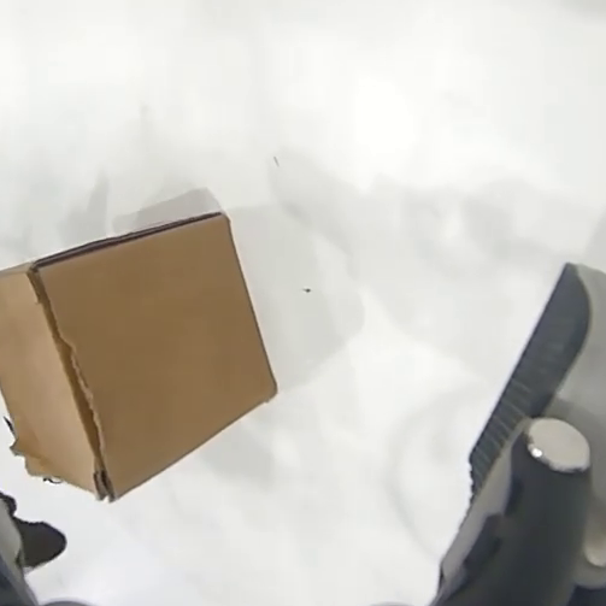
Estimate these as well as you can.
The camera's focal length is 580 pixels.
grip width for the small brown box @ (124, 348) (inches) = 4.1
